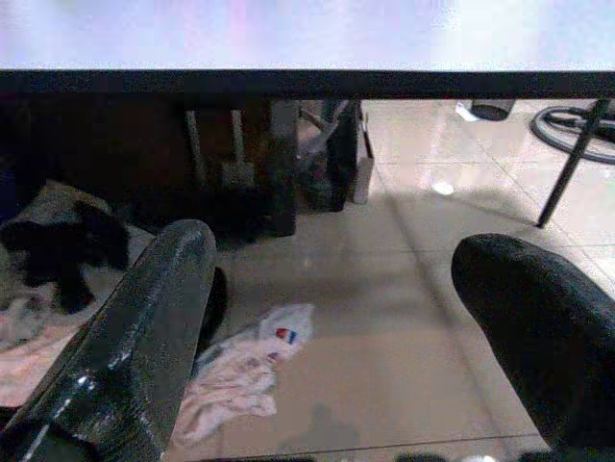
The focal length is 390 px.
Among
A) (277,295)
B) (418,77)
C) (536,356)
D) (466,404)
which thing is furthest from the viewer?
(277,295)

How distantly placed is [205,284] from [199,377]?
0.756 meters

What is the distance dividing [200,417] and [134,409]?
762 millimetres

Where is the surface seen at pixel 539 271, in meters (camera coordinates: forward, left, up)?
(0.076, -0.045, -0.009)

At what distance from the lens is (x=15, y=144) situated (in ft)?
2.998

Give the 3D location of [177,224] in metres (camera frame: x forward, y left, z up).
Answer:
(0.100, 0.034, 0.000)

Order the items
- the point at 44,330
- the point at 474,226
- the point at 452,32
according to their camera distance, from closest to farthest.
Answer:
1. the point at 452,32
2. the point at 44,330
3. the point at 474,226

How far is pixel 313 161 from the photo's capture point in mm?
1198

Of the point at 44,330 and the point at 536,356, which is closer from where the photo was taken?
the point at 536,356

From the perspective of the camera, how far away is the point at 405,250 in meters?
1.118

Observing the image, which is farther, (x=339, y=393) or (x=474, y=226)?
(x=474, y=226)

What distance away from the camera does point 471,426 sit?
2.467 feet

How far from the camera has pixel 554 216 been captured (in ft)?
4.093

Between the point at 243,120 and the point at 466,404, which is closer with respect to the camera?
the point at 466,404

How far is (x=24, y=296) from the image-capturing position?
0.653 m

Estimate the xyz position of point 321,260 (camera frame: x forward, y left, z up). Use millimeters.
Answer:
(1080, -37, -93)

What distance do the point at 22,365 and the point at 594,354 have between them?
0.764m

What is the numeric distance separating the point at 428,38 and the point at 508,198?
1146mm

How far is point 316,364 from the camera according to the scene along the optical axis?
83.7cm

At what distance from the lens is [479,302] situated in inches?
3.86

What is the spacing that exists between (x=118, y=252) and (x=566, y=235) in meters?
1.235

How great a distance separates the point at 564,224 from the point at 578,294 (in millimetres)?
1376

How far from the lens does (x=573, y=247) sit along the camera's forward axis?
3.735 ft
